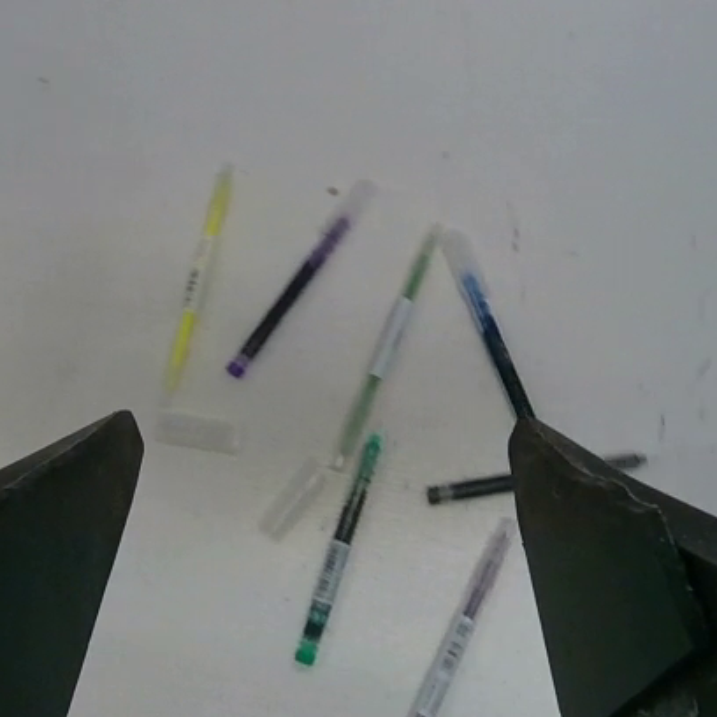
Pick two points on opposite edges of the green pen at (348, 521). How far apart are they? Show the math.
True size ≈ 11.8 cm
Edge pixels: (301, 663), (377, 435)
Size in the image = √((377 − 301)² + (663 − 435)²) = 240 px
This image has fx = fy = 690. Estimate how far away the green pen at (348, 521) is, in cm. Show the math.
Distance from the camera = focal length × true size / size in the image = 690 × 11.8 / 240 = 33.9 cm
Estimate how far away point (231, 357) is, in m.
0.38
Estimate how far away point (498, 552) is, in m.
0.35
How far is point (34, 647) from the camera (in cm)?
10.2
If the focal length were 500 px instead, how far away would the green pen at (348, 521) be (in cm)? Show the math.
Distance from the camera = focal length × true size / size in the image = 500 × 11.8 / 240 = 24.6 cm
